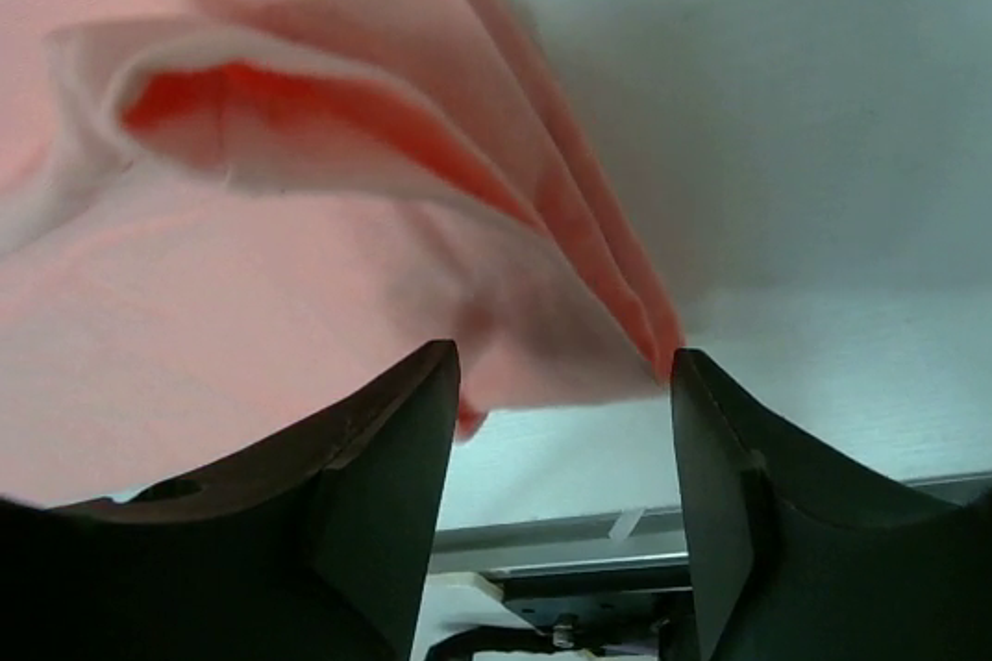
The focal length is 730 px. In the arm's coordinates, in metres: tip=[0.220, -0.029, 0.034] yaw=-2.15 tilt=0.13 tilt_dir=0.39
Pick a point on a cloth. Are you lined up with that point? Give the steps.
Cloth: at (298, 160)
Where the gripper would land: (571, 311)
Offset right in the image ≈ -0.045 m
Offset up in the image ≈ 0.045 m
Image right, in the arm's axes = (cos(yaw), sin(yaw)) = (cos(-2.15), sin(-2.15)) = (-0.547, -0.837)
Image up, in the arm's axes = (-sin(yaw), cos(yaw)) = (0.837, -0.547)
Move = offset right × image right + offset up × image up = -0.045 × (-0.547, -0.837) + 0.045 × (0.837, -0.547) = (0.062, 0.013) m
Target = tip + move = (0.220, -0.029) + (0.062, 0.013) = (0.282, -0.016) m
Distance to move = √(0.062² + 0.013²) = 0.063 m
Lined up (within 0.02 m)? 0.063 ≥ 0.02, so no
